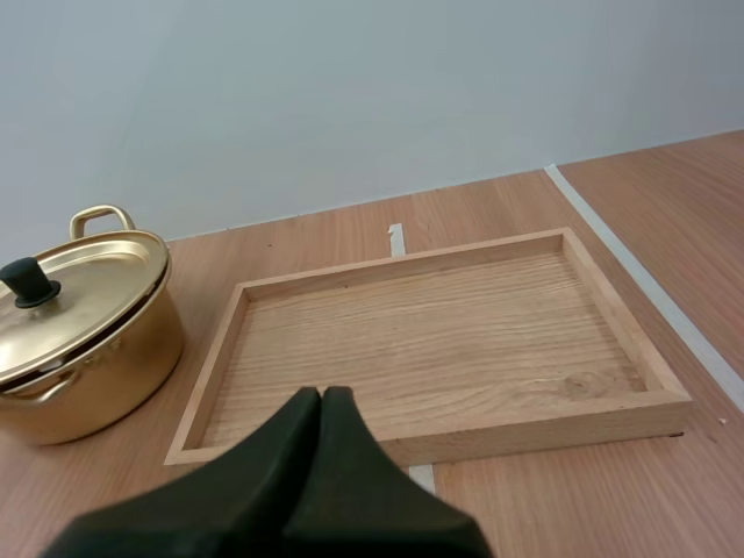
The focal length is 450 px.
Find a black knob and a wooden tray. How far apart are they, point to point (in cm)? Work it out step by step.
Black knob: at (26, 280), depth ≈ 28.6 cm
Wooden tray: at (430, 350), depth ≈ 28.3 cm
Difference across the image ≈ 26.3 cm
Depth difference = 28.6 - 28.3 = 0.3 cm
Straight-line distance = √(difference across the image² + depth difference²) = √(26.3² + 0.3²) = 26.3 cm
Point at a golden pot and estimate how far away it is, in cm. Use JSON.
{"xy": [81, 342], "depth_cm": 24.9}
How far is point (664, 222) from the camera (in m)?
0.350
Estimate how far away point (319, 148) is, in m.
0.448
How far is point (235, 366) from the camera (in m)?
0.308
